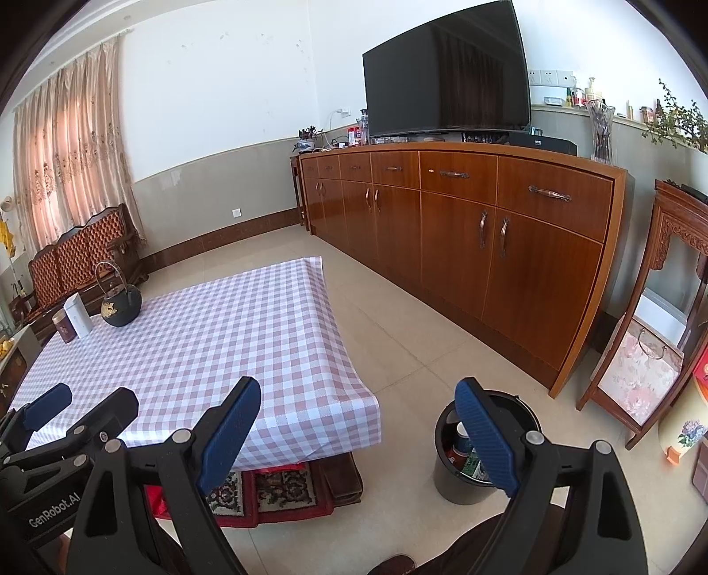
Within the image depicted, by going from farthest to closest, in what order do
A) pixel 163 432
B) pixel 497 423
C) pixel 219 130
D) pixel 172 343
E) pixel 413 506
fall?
pixel 219 130 → pixel 413 506 → pixel 172 343 → pixel 163 432 → pixel 497 423

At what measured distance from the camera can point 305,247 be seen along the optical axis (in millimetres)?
2194

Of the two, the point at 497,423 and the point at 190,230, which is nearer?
the point at 497,423

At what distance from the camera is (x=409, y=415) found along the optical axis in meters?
0.792

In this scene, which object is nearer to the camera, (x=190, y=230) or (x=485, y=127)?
(x=485, y=127)

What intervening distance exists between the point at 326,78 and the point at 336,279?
2.135 metres

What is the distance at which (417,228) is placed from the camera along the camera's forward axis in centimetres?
115.4

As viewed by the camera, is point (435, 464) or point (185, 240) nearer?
point (435, 464)

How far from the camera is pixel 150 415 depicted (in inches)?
12.32

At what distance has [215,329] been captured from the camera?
19.77 inches

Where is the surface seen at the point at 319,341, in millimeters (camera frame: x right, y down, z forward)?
(-62, 60, 438)

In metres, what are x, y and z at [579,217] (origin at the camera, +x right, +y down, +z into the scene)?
(0.586, -0.230, 0.509)

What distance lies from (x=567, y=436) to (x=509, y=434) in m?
0.895

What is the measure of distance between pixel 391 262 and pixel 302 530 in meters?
1.287

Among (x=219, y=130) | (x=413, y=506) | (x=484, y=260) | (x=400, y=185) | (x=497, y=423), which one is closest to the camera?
(x=497, y=423)

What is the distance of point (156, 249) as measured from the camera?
223.1 centimetres

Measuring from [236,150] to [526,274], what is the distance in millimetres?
2684

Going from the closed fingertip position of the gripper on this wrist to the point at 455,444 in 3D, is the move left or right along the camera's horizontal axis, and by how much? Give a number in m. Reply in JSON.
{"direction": "right", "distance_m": 0.246}

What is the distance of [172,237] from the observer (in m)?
2.272

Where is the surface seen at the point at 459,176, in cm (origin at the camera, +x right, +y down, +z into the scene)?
(35.9, -45.0, 83.0)

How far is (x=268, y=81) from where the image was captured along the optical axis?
2.003m

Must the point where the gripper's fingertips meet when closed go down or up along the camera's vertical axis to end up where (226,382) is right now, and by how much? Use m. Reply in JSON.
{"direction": "down", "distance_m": 0.084}

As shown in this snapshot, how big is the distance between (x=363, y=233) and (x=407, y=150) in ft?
2.154

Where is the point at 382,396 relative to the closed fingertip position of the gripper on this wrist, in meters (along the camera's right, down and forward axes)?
(0.084, 0.269, 0.744)

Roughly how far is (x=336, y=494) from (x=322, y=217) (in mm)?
1974

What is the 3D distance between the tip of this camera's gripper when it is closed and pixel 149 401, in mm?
427

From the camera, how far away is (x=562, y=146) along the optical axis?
1.712 ft
